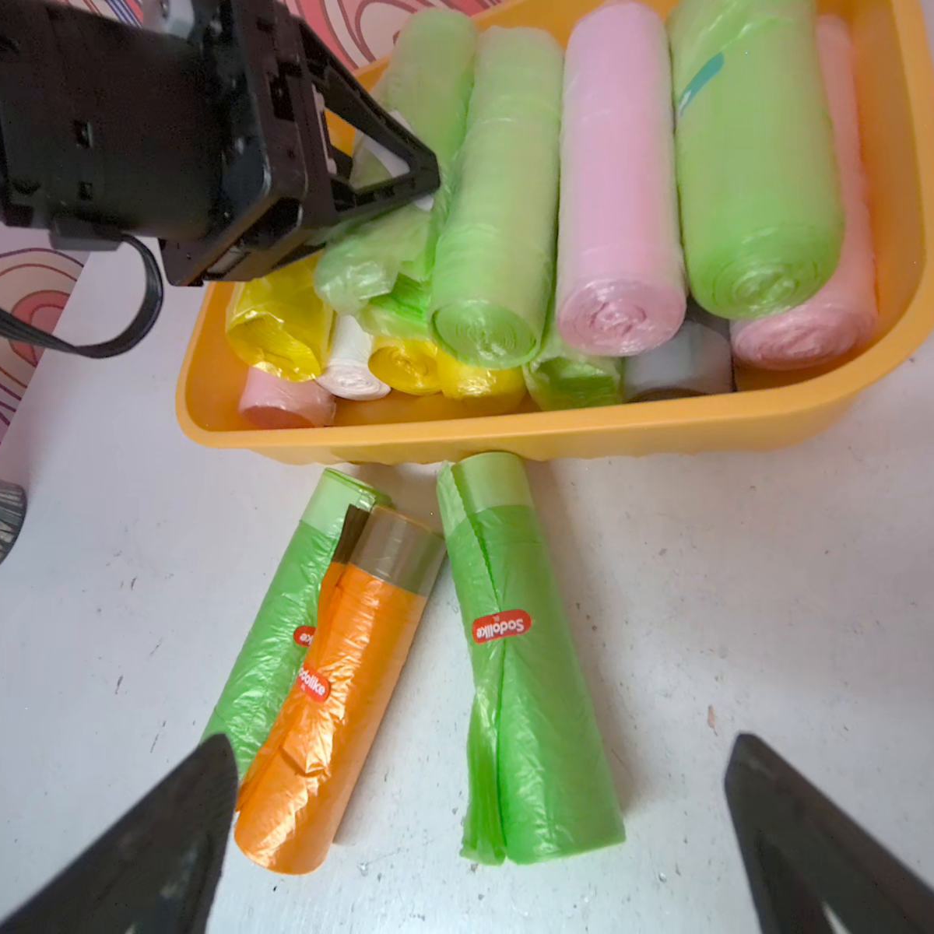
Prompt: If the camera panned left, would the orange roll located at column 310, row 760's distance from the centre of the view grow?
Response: no

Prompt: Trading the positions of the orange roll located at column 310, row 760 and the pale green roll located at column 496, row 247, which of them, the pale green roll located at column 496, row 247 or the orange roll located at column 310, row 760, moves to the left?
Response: the pale green roll

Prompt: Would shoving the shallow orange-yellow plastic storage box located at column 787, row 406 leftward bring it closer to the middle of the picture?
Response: yes

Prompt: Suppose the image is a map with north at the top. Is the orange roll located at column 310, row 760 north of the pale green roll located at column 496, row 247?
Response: no

